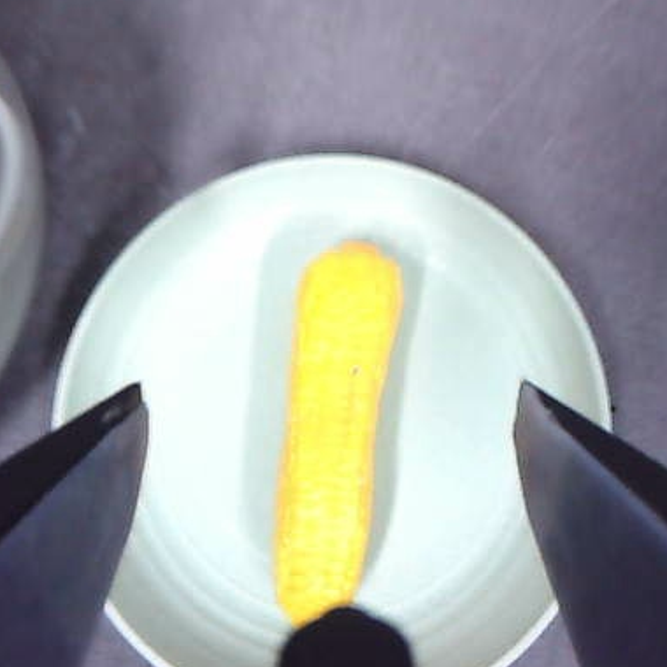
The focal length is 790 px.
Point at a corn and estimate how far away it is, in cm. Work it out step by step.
Location: (348, 304)
Edge pixels: (303, 621), (357, 242)
Size in pixels = sqrt((357 - 303)^2 + (621 - 242)^2) = 383 px
Physical size ≈ 13.1 cm
Depth = focal length * physical size / size in pixels = 790 * 13.1 / 383 = 27.0 cm
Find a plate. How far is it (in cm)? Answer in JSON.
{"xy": [188, 315], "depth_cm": 31.5}
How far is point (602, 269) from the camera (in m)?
0.324
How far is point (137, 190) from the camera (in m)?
0.335
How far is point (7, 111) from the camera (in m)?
0.212
